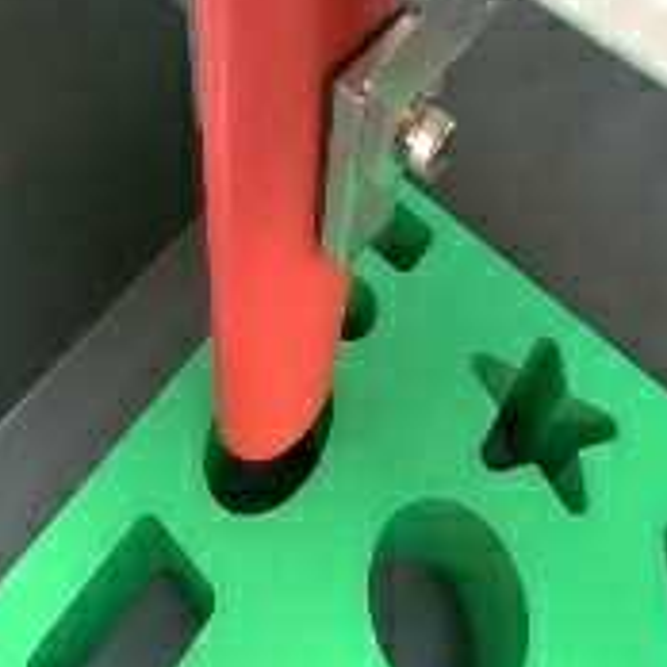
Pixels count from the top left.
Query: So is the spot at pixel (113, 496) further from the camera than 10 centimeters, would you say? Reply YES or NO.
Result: YES.
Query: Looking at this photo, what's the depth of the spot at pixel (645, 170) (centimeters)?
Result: About 27.6 centimeters.
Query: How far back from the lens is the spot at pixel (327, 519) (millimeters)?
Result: About 210 millimeters.
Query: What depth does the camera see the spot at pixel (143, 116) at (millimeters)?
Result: About 269 millimeters.
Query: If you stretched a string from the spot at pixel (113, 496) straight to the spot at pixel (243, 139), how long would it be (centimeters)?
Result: About 12.2 centimeters.
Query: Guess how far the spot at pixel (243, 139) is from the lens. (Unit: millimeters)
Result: About 119 millimeters.
